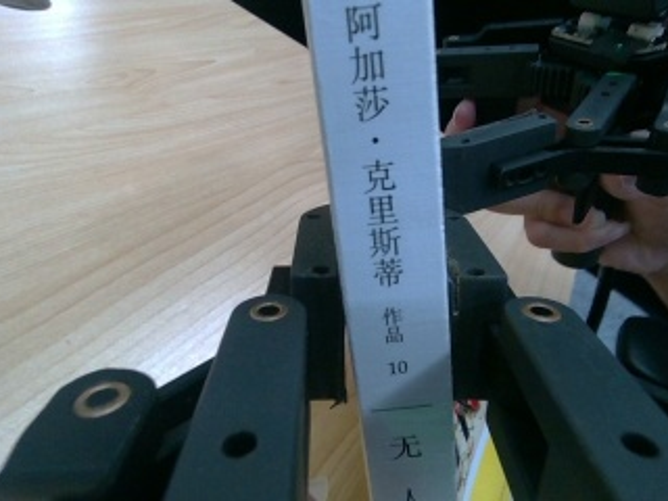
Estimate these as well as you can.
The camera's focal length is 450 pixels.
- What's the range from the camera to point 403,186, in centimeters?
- 7 centimeters
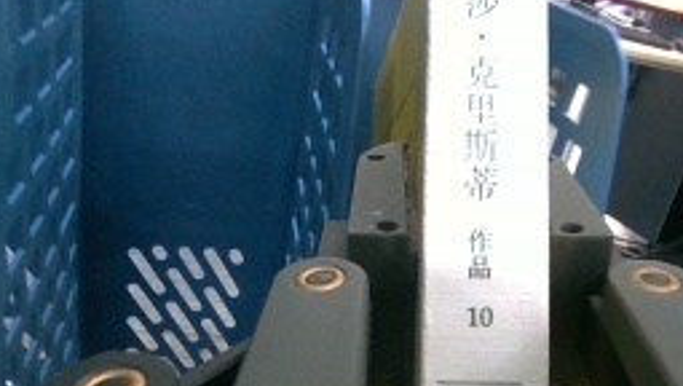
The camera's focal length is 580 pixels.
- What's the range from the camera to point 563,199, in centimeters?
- 9 centimeters
